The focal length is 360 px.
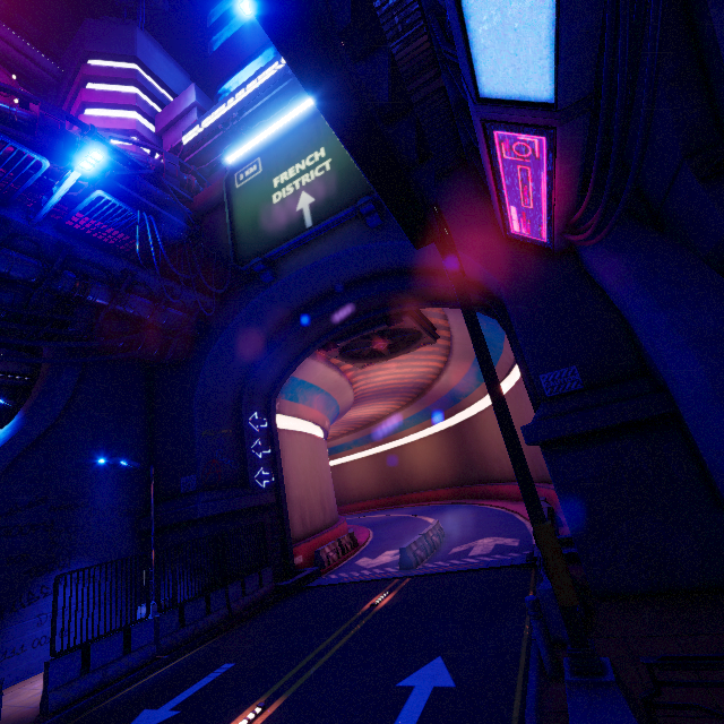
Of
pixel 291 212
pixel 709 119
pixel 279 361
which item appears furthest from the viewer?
pixel 279 361

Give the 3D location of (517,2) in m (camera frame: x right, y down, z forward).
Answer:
(2.04, -4.72, 4.75)

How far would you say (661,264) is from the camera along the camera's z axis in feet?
24.6

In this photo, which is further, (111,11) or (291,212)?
(111,11)

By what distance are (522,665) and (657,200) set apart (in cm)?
1076

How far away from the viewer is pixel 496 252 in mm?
11125

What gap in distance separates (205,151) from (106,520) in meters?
20.6

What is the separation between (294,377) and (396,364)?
1032 cm

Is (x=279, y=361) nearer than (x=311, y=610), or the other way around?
(x=311, y=610)

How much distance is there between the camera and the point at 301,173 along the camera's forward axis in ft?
48.4

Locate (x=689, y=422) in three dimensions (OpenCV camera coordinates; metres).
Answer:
(5.98, 1.10, 6.61)

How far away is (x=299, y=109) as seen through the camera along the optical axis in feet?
48.6

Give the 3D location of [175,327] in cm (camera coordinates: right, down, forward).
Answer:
(-794, -147, 1544)

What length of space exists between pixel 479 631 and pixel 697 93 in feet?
39.7

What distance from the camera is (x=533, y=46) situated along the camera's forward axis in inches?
204

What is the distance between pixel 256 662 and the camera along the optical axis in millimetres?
9047

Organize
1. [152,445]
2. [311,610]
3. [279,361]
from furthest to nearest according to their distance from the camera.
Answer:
[279,361]
[152,445]
[311,610]

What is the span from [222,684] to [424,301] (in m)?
14.8

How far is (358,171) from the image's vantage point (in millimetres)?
13430

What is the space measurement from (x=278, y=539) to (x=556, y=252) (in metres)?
16.8

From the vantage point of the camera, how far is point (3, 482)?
1186cm

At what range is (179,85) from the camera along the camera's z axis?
101 ft
